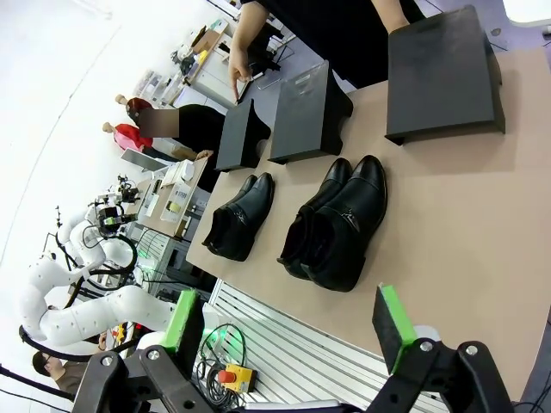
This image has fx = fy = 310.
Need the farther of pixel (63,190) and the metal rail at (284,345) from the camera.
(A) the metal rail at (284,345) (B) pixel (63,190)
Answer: (B) pixel (63,190)
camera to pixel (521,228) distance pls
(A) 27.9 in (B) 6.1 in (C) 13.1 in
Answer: (C) 13.1 in
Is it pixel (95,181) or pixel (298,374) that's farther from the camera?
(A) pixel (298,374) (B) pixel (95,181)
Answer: (B) pixel (95,181)
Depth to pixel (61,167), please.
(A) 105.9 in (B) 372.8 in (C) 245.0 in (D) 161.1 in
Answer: (D) 161.1 in
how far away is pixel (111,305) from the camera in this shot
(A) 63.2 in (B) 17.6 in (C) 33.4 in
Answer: (C) 33.4 in
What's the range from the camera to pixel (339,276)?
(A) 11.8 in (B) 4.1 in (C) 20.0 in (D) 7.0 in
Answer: (C) 20.0 in
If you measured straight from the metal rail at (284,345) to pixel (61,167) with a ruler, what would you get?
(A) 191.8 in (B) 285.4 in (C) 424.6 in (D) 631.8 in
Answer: (A) 191.8 in
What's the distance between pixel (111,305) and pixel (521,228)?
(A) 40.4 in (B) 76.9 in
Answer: (A) 40.4 in
